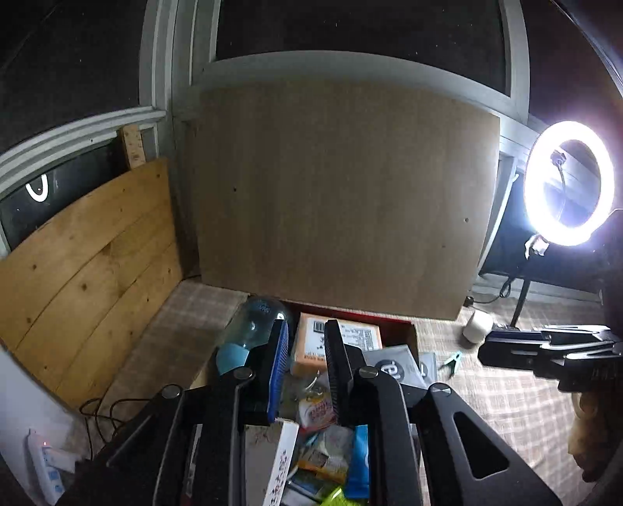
Q1. Tell me if the spot at pixel (x=411, y=289) is beyond 700 mm from the camera.
A1. No.

Q2. Quick one: depth of the spot at pixel (x=302, y=226)? Give it in millimeters. Digits only.
A2. 404

Q3. Find out if the spot at pixel (x=107, y=245) is farther than 500 mm from the camera
A3. No.

Q4. How far is the spot at pixel (x=504, y=204) to the spot at pixel (x=302, y=226)? Give it in millimeters. Digits only.
A4. 431

